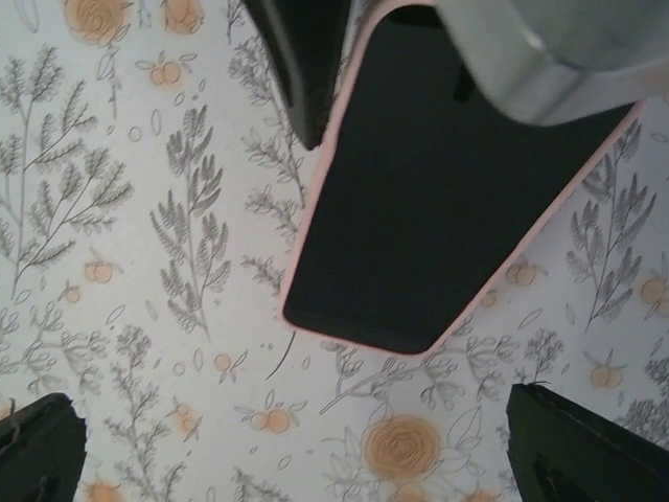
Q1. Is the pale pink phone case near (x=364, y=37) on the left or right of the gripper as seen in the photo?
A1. Right

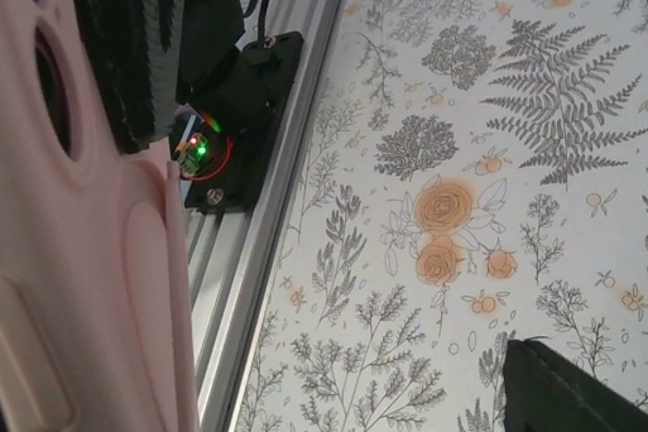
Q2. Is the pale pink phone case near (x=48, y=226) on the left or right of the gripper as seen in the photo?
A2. Left

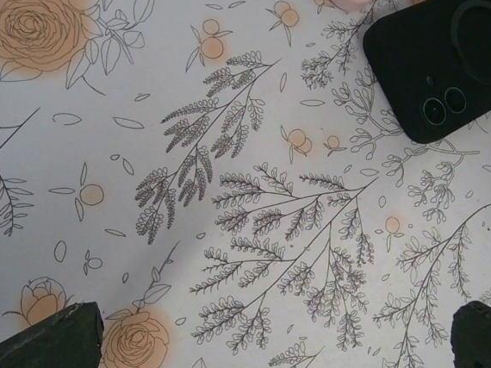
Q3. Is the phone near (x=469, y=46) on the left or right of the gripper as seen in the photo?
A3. Right

